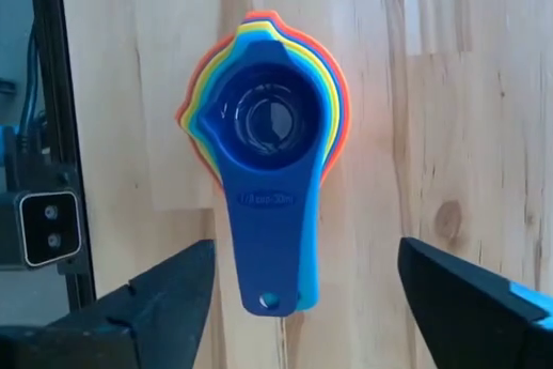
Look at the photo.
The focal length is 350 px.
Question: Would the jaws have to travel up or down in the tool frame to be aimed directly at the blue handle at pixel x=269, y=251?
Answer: To aim directly at the blue handle at pixel x=269, y=251, the end effector must shift, in its own frame, down.

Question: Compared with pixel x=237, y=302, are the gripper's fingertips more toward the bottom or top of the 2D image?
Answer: The gripper's fingertips are nearer the top of the 2D image than pixel x=237, y=302.

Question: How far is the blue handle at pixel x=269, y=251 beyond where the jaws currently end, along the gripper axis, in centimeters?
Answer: Estimated 5.3 centimeters.

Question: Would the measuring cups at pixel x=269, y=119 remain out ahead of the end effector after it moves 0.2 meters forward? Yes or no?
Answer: No

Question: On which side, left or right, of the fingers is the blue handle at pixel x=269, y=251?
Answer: left

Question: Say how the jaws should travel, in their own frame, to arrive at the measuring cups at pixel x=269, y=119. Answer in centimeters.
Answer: It's 1.5 centimeters to the left, 3.0 centimeters up and 7.8 centimeters forward.

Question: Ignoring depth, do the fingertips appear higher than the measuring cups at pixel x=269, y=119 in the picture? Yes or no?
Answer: No.

